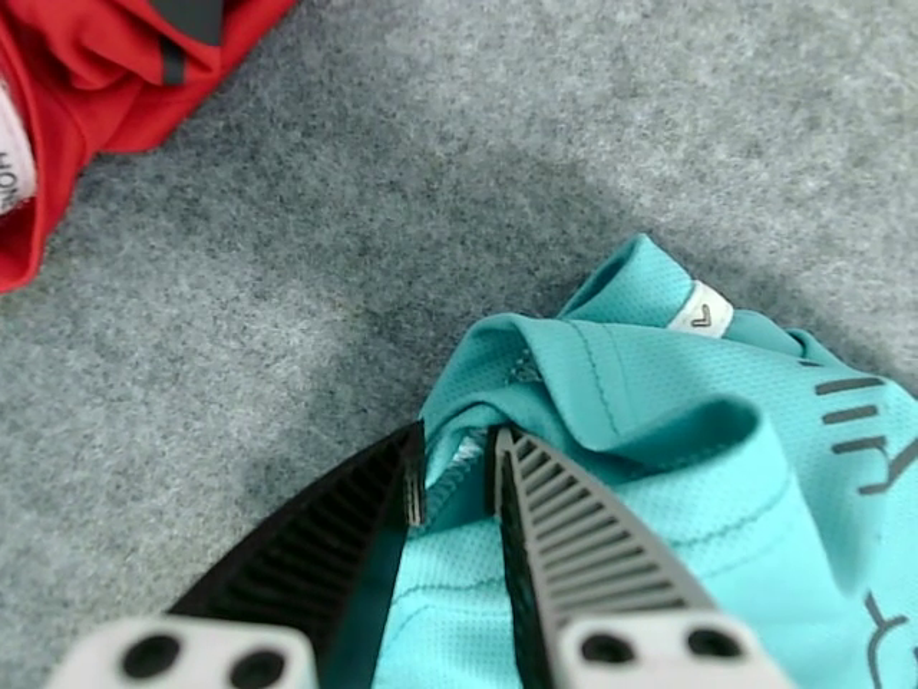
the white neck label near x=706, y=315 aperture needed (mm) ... 10
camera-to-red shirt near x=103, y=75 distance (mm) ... 118
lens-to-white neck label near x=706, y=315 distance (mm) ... 133
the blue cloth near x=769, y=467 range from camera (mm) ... 122
